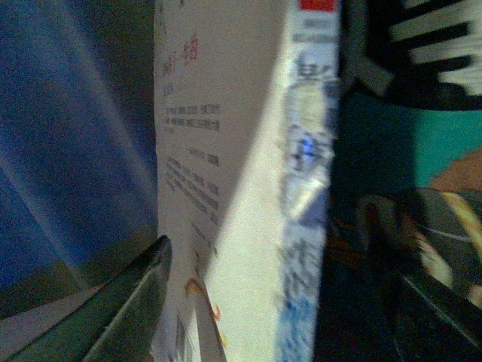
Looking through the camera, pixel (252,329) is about 7.0 cm away.
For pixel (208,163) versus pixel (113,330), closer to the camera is pixel (113,330).
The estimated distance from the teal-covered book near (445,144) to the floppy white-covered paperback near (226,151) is 5.4 cm.
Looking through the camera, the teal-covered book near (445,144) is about 7.4 cm away.
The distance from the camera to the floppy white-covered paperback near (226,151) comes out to 7.5 cm.
